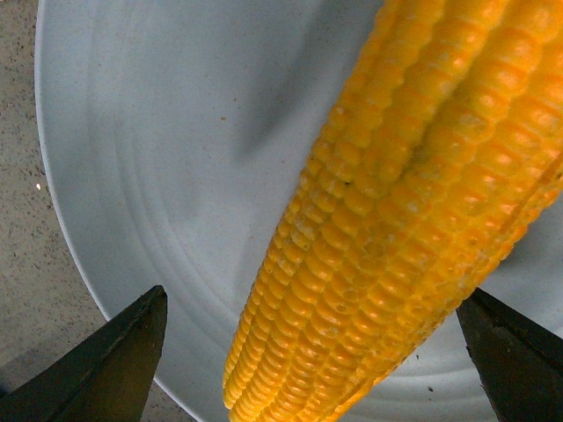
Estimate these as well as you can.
(1) Along the approach vector, what's the offset from the TCP to the plate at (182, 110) (centimetres)?
Solution: 5.6 centimeters
(2) How much left-right adjustment before the fingers are lined up with the plate (centimetres)?
Solution: 4.5 centimeters left
(3) The corn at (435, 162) relative to the end effector axis, up/down, as seen from the wrist camera (centimetres)?
Solution: 4.7 centimeters up
(4) Before grasping, in my camera's picture, do I need to go up or down to point straight at the plate?
Solution: up
(5) Which way is the corn from the gripper, left or right?
Solution: right
